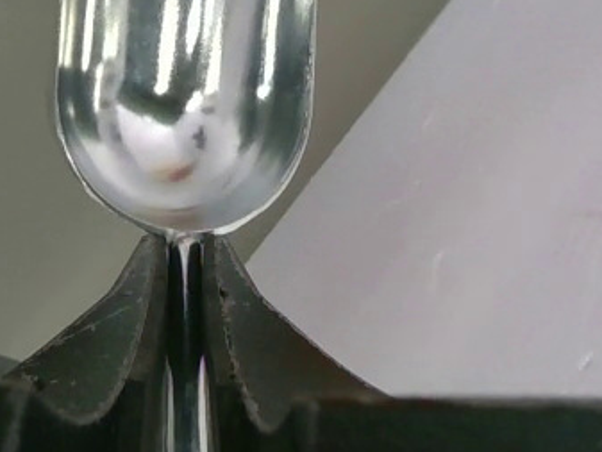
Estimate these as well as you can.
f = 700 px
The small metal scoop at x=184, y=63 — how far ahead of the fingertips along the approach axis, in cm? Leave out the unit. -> 1.5
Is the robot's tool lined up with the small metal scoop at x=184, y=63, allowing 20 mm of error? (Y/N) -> N
